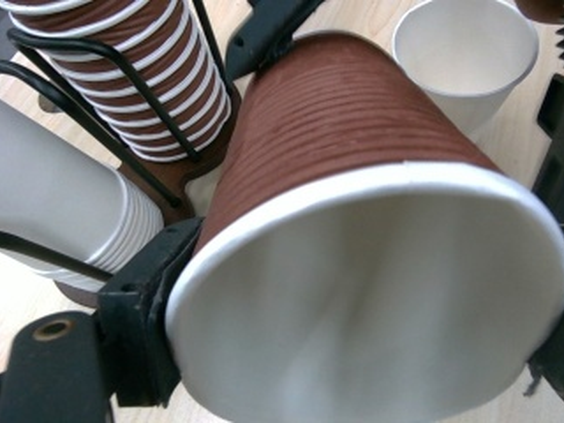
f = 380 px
Q1. Range to pixel (x=140, y=281)? No need to be exact. Answer in a sentence.
A1. It's roughly 7 centimetres from the lens.

Q2. Estimate the camera's range to the single white cup at (x=466, y=53). No need to be exact. Tell me briefly.
A2. Maybe 22 centimetres.

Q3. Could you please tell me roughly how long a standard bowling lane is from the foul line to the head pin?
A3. About 18 metres (60 feet)

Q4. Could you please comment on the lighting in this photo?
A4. The scene is brightly and fairly evenly lit, with soft shadows inside the cups.

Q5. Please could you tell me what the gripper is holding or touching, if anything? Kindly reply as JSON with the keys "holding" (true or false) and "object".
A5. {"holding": true, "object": "brown ribbed cup with a white rim"}

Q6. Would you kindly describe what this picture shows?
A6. A close-up view shows a brown ribbed cup with a white rim between black gripper fingers, with stacked cups in a black wire rack and a separate white cup on a light wood-look surface.

